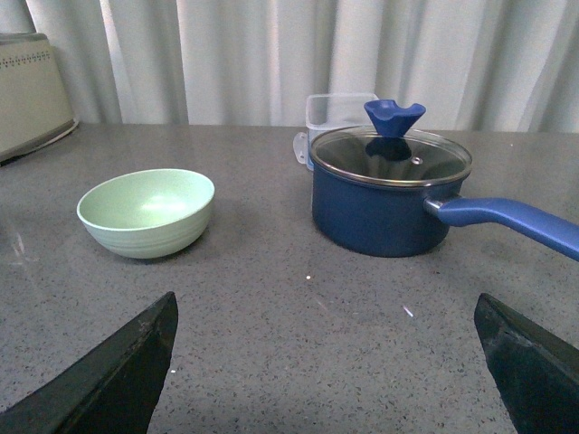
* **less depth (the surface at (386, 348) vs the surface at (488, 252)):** the surface at (386, 348)
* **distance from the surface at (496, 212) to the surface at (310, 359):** 183 millimeters
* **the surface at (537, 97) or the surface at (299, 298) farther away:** the surface at (537, 97)
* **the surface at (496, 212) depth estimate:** 279 millimeters
